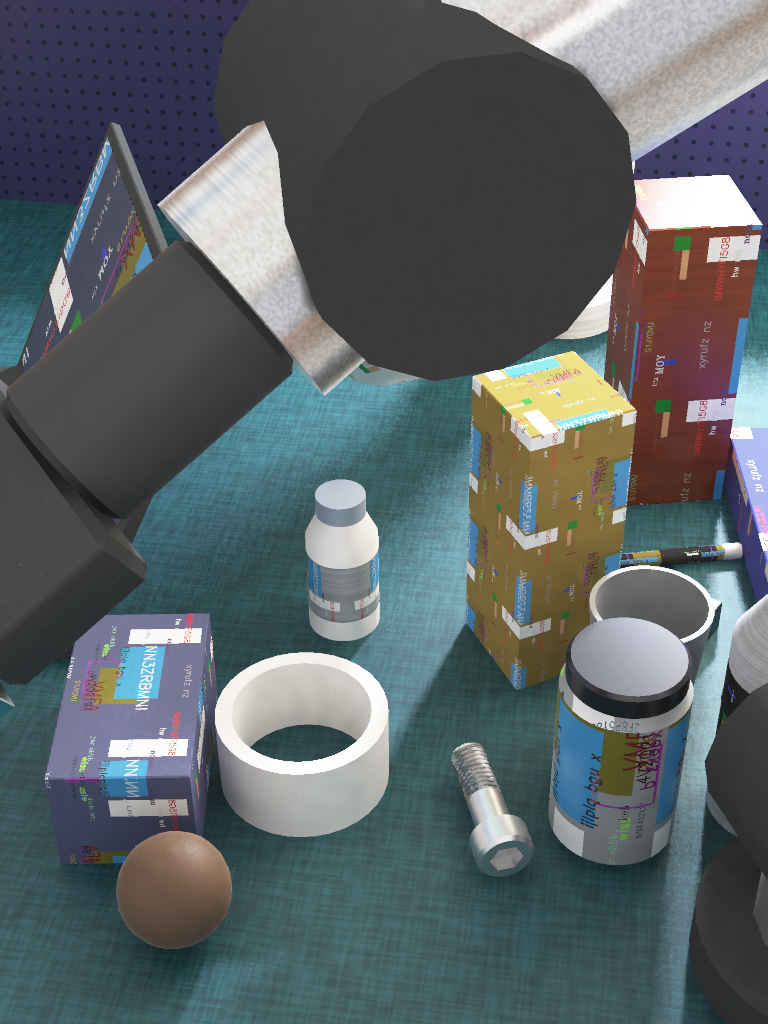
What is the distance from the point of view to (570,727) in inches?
30.02

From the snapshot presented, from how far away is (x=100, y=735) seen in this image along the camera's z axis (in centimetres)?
79.6

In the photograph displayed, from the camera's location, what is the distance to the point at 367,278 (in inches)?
17.04

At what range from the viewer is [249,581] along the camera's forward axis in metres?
0.998

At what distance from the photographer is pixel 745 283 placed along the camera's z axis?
96.2 cm

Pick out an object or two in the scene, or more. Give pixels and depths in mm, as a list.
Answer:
- bottle (342, 563): 914 mm

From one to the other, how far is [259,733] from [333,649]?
3.39 inches

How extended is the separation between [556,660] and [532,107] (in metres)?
0.536

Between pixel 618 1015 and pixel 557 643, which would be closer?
pixel 618 1015

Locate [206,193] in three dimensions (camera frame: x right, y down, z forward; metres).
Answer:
(-0.052, -0.092, 0.447)

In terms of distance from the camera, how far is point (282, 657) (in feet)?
2.848

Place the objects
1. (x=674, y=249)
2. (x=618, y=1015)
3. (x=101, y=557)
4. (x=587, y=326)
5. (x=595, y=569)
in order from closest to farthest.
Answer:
(x=101, y=557)
(x=618, y=1015)
(x=595, y=569)
(x=674, y=249)
(x=587, y=326)

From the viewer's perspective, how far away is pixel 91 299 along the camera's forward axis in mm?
1050

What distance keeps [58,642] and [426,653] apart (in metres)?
0.501

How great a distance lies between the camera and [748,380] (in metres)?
1.187

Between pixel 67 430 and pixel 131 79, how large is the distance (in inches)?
39.02

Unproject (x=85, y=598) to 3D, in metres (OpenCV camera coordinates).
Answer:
(-0.087, 0.025, 0.451)

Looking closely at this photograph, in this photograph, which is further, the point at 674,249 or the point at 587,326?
the point at 587,326
